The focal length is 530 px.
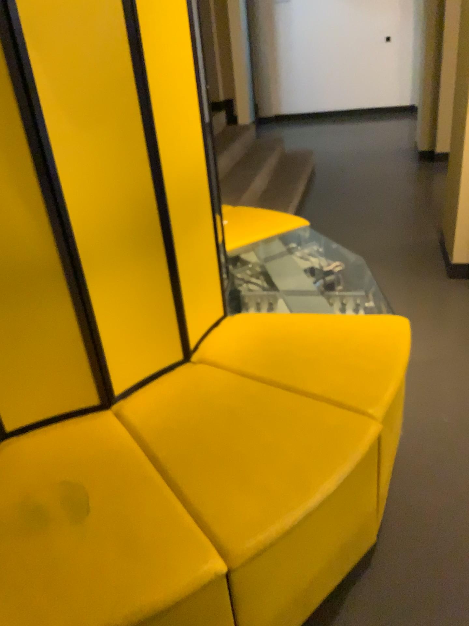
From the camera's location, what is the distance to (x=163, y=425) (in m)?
1.31

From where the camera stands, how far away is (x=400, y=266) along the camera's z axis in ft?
10.4

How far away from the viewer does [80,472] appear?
118 cm

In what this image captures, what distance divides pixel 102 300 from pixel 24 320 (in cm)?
19

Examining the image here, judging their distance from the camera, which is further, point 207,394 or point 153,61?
point 207,394

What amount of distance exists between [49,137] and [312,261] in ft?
4.56

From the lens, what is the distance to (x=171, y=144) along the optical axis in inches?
54.6

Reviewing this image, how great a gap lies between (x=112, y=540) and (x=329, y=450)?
1.62 feet

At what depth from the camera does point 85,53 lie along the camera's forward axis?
1.11 m

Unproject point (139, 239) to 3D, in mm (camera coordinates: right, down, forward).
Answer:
(-241, -170, 1351)

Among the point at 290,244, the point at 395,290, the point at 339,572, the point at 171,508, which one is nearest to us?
the point at 171,508

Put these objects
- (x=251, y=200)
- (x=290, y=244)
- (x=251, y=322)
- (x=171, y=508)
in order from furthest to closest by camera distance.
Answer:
(x=251, y=200), (x=290, y=244), (x=251, y=322), (x=171, y=508)

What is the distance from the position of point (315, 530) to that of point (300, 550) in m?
0.05

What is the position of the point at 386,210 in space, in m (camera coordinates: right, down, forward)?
(1.17, -0.74, 4.05)

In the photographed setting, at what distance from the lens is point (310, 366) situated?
1.46 m

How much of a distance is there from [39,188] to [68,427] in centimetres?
60

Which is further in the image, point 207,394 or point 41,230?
point 207,394

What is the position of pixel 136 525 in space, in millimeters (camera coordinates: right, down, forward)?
(-190, 432, 1038)

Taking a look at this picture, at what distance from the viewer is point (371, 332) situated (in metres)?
1.55

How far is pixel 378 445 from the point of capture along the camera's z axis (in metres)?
1.34

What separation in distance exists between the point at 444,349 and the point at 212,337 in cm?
123

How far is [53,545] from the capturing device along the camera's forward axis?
1019 millimetres

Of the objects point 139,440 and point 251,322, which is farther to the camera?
point 251,322
